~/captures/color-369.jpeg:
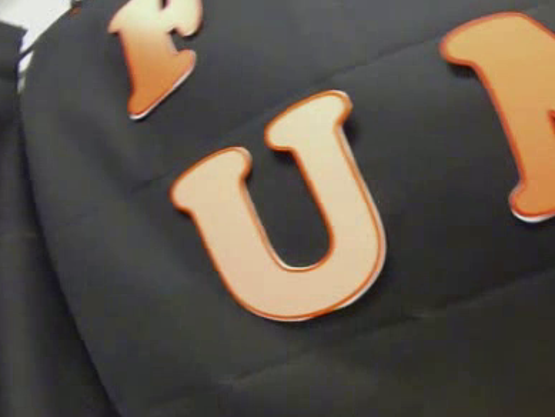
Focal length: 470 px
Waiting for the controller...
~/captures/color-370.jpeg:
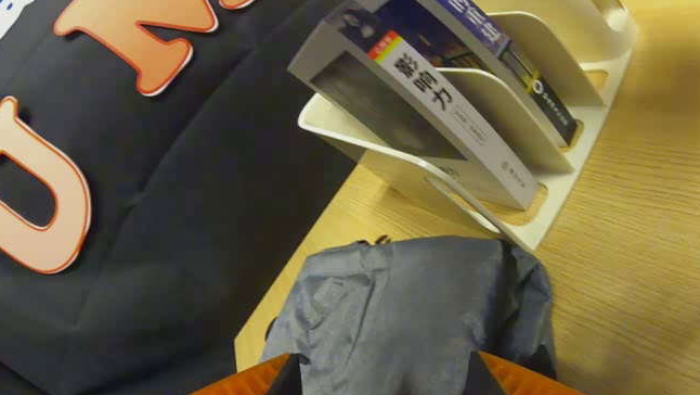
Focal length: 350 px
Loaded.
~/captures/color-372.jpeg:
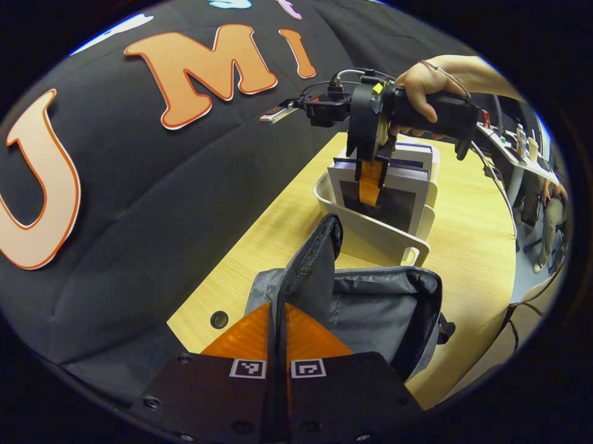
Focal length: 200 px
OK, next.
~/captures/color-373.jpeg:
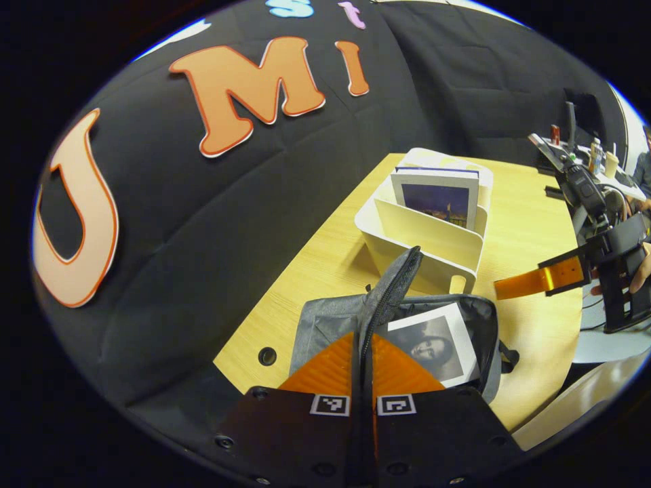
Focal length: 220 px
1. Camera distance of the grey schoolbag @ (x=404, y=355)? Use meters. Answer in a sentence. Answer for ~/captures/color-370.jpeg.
Judging by eye, the grey schoolbag @ (x=404, y=355) is 0.229m from the camera.
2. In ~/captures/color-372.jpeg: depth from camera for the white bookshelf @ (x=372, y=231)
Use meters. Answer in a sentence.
The range from the camera to the white bookshelf @ (x=372, y=231) is 0.334m.
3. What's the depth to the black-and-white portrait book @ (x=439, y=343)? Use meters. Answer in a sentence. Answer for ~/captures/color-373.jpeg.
Seen from the camera, the black-and-white portrait book @ (x=439, y=343) lies at a depth of 0.279m.
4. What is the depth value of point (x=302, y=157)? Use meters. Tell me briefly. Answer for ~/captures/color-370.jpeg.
Judging by eye, point (x=302, y=157) is 0.651m from the camera.
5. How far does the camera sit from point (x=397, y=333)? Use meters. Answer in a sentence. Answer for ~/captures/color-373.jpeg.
The distance from the camera to point (x=397, y=333) comes out to 0.321m.
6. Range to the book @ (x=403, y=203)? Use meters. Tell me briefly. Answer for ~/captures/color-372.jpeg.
The book @ (x=403, y=203) lies at roughly 0.269m from the camera.
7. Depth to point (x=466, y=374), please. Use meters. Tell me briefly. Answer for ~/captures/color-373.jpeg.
Point (x=466, y=374) sits 0.223m from the camera.
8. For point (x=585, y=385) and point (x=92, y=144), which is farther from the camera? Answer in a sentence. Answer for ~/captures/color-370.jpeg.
Comparing how far point (x=585, y=385) and point (x=92, y=144) are from the camera, the farther is point (x=92, y=144).
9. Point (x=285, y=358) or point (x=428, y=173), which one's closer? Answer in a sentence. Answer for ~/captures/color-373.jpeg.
Looking at point (x=428, y=173) and point (x=285, y=358), what sits nearer the lens is point (x=428, y=173).
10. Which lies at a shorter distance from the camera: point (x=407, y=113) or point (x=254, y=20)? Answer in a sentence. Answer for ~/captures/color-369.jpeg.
Of point (x=407, y=113) and point (x=254, y=20), the lower depth value goes to point (x=407, y=113).
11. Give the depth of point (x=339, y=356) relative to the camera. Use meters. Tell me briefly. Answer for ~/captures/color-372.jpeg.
From the lens, point (x=339, y=356) is about 0.071m away.
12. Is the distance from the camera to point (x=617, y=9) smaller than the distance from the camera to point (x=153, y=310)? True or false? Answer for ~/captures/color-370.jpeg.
true
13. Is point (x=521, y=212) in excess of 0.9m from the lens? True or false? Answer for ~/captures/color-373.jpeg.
false
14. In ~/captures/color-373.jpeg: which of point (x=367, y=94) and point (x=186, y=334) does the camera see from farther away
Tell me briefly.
For point (x=367, y=94) versus point (x=186, y=334), the deeper object is point (x=367, y=94).
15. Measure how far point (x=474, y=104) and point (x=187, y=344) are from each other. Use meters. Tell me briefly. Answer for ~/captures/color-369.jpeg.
The estimated distance from point (x=187, y=344) to point (x=474, y=104) is 0.592m.
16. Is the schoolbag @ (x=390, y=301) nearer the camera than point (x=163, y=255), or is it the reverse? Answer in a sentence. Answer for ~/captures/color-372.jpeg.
Between the schoolbag @ (x=390, y=301) and point (x=163, y=255), the lens is nearest to the schoolbag @ (x=390, y=301).
